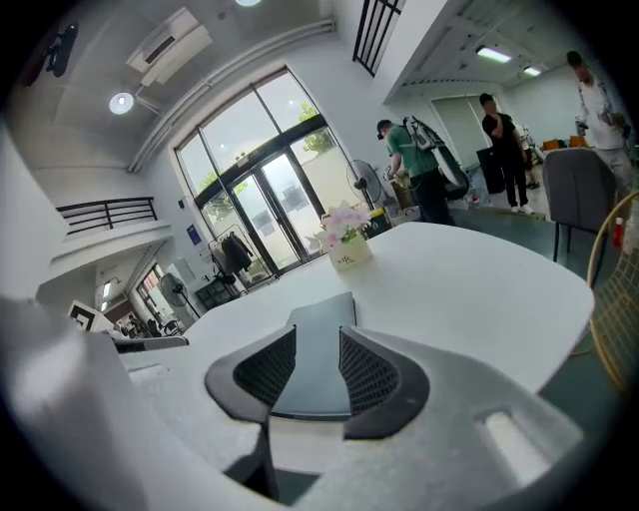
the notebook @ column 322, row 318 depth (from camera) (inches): 10.8
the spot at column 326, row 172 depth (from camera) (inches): 107.4
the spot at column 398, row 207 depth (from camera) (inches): 93.6
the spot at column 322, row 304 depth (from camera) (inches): 12.3
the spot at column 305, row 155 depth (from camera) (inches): 105.6
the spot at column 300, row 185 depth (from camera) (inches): 112.1
